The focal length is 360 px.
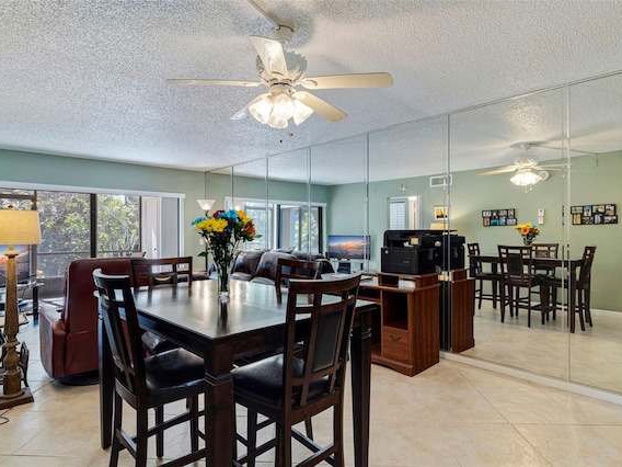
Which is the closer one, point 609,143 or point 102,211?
point 609,143

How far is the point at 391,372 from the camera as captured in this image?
3362 millimetres

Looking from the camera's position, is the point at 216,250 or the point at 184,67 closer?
the point at 216,250

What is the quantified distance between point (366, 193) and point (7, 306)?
3935mm

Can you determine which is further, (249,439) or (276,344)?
(249,439)

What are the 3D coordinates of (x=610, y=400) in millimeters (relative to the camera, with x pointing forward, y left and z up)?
(2828, -2292, -1280)

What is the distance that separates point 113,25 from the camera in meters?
2.07

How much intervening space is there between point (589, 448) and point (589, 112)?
282 cm

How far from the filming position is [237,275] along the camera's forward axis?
5.36 m

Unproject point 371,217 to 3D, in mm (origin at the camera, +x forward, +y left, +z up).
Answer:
(4782, -798, 211)

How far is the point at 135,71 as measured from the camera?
2652 mm

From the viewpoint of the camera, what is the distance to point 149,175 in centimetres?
648

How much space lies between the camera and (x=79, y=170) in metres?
5.65

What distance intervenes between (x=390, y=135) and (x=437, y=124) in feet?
2.01

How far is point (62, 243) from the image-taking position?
6.27 meters

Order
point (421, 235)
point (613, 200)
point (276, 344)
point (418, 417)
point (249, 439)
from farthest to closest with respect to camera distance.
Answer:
1. point (421, 235)
2. point (613, 200)
3. point (418, 417)
4. point (249, 439)
5. point (276, 344)

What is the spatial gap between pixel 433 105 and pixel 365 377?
2.75 m

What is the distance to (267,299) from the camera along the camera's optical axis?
2.07 metres

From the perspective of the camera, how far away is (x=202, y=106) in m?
3.44

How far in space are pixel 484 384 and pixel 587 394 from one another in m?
0.75

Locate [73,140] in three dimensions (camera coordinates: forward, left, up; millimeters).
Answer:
(4595, 3101, 1210)

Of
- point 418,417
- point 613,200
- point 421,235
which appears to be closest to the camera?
point 418,417

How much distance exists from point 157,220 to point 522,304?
6.30 meters
